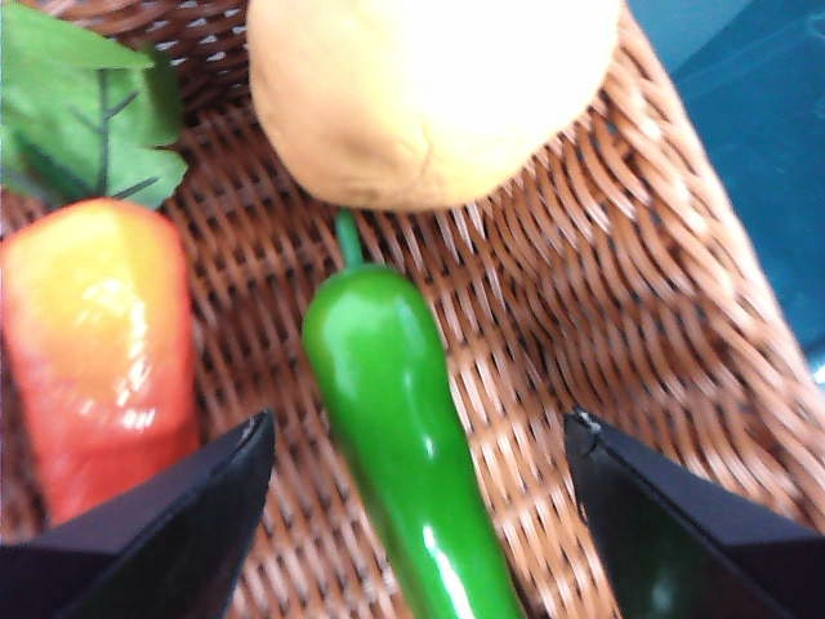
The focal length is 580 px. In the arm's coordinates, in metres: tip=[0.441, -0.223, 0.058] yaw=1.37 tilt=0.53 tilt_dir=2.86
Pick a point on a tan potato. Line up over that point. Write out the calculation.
Tan potato: pixel (426, 90)
Where the gripper would land: (421, 428)
Gap right in the picture ≈ 0.000 m
Gap up in the picture ≈ 0.061 m
Picture right, in the arm's axes = (cos(yaw), sin(yaw)) = (cos(1.37), sin(1.37)) = (0.199, 0.980)
Picture up, in the arm's axes = (-sin(yaw), cos(yaw)) = (-0.980, 0.199)
Move = gap right · picture right + gap up · picture up = 0.000 · (0.199, 0.980) + 0.061 · (-0.980, 0.199) = (-0.060, 0.012) m
Target = tip + move = (0.441, -0.223) + (-0.060, 0.012) = (0.381, -0.211) m
Length of the move = √((-0.060)² + 0.012²) = 0.061 m
Lined up already (within 0.02 m)? 0.061 ≥ 0.02, so no
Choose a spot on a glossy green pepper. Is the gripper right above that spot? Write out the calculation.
Glossy green pepper: pixel (393, 432)
Where the gripper would land: (421, 428)
Gap right in the picture ≈ -0.006 m
Gap up in the picture ≈ 0.000 m
Picture right, in the arm's axes = (cos(yaw), sin(yaw)) = (cos(1.37), sin(1.37)) = (0.199, 0.980)
Picture up, in the arm's axes = (-sin(yaw), cos(yaw)) = (-0.980, 0.199)
Move = gap right · picture right + gap up · picture up = -0.006 · (0.199, 0.980) + 0.000 · (-0.980, 0.199) = (-0.001, -0.006) m
Target = tip + move = (0.441, -0.223) + (-0.001, -0.006) = (0.440, -0.229) m
Length of the move = √((-0.001)² + (-0.006)²) = 0.006 m
Lined up (within 0.02 m)? 0.006 < 0.02, so yes
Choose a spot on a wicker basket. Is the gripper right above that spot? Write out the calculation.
Wicker basket: pixel (606, 324)
Where the gripper would land: (421, 428)
Gap right in the picture ≈ 0.048 m
Gap up in the picture ≈ 0.025 m
Picture right, in the arm's axes = (cos(yaw), sin(yaw)) = (cos(1.37), sin(1.37)) = (0.199, 0.980)
Picture up, in the arm's axes = (-sin(yaw), cos(yaw)) = (-0.980, 0.199)
Move = gap right · picture right + gap up · picture up = 0.048 · (0.199, 0.980) + 0.025 · (-0.980, 0.199) = (-0.015, 0.052) m
Target = tip + move = (0.441, -0.223) + (-0.015, 0.052) = (0.426, -0.171) m
Length of the move = √((-0.015)² + 0.052²) = 0.054 m
Lined up (within 0.02 m)? 0.054 ≥ 0.02, so no
